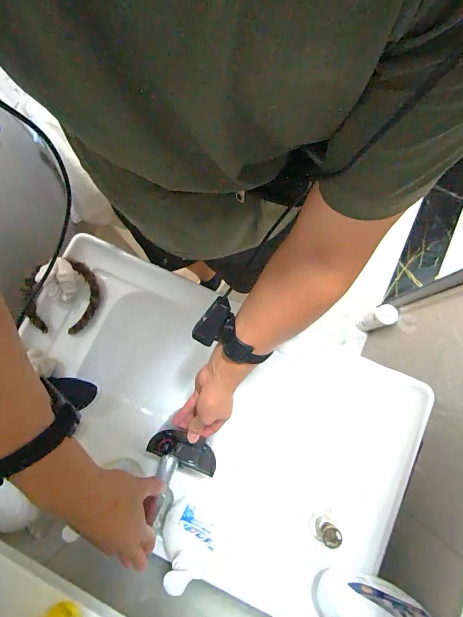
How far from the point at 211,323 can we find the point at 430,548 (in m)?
0.640

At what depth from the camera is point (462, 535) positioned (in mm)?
588

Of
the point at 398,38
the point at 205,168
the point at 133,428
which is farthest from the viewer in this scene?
the point at 133,428

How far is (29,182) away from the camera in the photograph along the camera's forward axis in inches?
27.67

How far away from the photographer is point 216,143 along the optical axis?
10.19 inches

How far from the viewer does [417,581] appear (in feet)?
2.027

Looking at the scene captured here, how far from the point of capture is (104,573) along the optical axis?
18.83 inches

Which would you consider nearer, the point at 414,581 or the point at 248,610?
the point at 248,610

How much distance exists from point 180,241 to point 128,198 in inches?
3.90

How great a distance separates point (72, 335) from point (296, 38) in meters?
0.657

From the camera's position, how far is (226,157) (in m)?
0.266

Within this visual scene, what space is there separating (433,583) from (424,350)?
1.739 feet

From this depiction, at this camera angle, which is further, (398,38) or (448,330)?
(448,330)

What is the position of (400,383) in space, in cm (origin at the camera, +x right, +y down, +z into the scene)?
(36.2, 16.0, 68.5)

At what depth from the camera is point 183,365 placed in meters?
0.781

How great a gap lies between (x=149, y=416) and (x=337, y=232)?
0.586 m

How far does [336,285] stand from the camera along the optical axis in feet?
1.110

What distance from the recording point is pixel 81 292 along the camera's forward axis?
0.681m

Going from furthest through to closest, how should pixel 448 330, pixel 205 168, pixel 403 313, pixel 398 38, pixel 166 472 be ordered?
pixel 403 313, pixel 448 330, pixel 166 472, pixel 205 168, pixel 398 38

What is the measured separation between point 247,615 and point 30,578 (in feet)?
1.424

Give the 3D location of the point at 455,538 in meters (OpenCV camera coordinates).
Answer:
(0.420, 0.431, 0.597)

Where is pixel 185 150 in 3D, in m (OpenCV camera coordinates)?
(-0.038, -0.132, 0.267)

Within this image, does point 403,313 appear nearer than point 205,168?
No
